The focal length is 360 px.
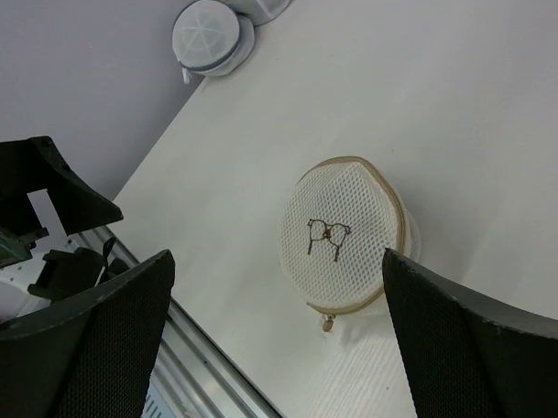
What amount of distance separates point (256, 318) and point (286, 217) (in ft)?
0.478

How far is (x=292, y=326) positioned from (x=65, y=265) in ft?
1.067

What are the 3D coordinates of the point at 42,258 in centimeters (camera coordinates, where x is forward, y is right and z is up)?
(49.7, -33.0, -6.9)

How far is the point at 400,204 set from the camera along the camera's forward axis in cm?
32.5

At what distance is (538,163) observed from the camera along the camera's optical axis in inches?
14.56

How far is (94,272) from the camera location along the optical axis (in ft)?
1.701

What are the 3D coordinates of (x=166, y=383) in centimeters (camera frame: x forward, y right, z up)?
(48.9, -15.5, -24.0)

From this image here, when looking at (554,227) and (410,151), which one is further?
(410,151)

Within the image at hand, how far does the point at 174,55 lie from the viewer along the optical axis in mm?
831

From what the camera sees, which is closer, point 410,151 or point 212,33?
point 410,151

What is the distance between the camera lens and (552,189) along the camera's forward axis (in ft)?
1.154

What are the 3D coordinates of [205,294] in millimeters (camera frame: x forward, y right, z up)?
(528, -108, -125)

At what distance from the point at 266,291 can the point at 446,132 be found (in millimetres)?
307

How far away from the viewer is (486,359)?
0.073 meters

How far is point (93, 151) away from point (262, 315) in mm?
572

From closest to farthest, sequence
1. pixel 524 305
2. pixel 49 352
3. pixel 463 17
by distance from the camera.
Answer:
pixel 49 352
pixel 524 305
pixel 463 17

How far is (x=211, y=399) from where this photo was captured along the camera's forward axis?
1.458ft

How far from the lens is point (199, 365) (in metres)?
0.476

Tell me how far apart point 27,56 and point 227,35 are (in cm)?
37.6

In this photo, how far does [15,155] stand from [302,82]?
452 millimetres

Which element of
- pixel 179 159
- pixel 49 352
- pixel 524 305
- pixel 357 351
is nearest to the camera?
pixel 49 352

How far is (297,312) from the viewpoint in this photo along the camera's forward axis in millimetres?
438

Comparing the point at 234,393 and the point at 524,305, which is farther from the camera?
the point at 234,393
